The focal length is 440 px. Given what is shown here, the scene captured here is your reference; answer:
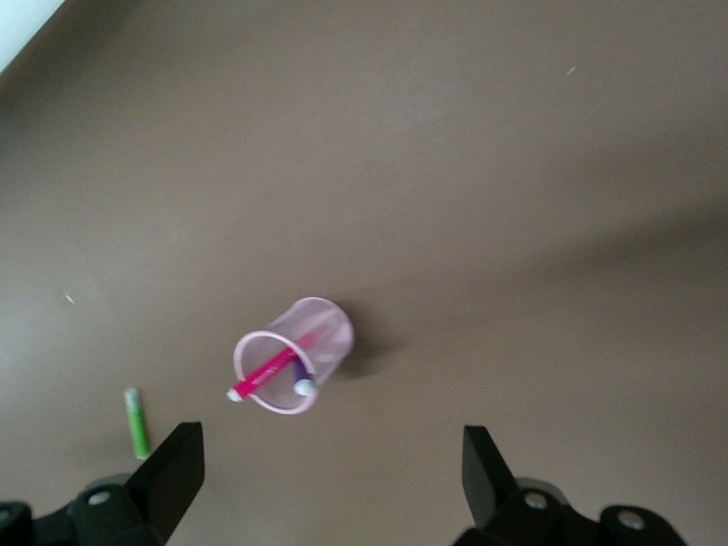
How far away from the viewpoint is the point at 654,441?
1.331 feet

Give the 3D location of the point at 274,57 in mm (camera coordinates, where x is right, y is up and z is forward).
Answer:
(-89, 209, 420)

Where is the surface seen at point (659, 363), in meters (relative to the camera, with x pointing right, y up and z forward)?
(0.256, -0.078, 0.382)

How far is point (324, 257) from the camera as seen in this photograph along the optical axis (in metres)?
0.47

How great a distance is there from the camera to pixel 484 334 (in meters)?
0.43

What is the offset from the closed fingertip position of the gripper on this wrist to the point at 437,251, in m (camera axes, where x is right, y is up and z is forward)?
(0.079, 0.082, 0.260)

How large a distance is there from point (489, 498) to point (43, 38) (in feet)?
2.20

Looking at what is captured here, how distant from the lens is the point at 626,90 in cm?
32.6

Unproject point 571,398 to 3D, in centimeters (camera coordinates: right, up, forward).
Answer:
(19.8, -12.0, 42.3)

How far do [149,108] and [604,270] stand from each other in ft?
1.64

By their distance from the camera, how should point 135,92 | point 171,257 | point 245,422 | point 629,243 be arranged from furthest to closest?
point 245,422
point 171,257
point 135,92
point 629,243

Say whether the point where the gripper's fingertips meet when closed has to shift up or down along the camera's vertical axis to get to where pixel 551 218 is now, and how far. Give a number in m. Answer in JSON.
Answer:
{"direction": "up", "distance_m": 0.108}

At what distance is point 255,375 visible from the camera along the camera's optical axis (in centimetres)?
44.0

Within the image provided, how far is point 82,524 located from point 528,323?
384 millimetres

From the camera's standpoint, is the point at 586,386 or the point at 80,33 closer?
the point at 586,386

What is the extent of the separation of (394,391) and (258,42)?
389 millimetres

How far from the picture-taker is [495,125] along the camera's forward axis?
36.8 cm

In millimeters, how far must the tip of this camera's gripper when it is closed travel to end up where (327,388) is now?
382

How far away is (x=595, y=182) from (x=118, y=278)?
596 millimetres

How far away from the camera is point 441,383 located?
18.58 inches

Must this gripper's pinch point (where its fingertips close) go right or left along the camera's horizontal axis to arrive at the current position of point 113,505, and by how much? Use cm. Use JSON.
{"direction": "left", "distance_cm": 4.9}

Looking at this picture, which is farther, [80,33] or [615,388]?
[80,33]

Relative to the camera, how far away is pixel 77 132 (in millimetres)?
549

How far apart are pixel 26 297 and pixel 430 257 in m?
0.69

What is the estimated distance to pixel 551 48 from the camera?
33.5cm

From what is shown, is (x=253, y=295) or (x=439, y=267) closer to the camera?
(x=439, y=267)

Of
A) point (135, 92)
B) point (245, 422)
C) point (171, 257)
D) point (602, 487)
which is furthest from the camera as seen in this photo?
point (245, 422)
